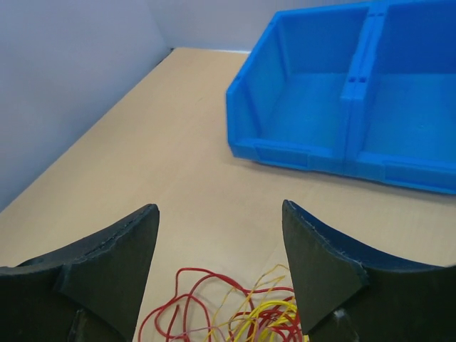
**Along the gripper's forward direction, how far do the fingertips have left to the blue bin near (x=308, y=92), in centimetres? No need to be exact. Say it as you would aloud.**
thirty-three centimetres

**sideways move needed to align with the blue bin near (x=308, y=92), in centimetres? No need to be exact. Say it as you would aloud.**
right by fourteen centimetres

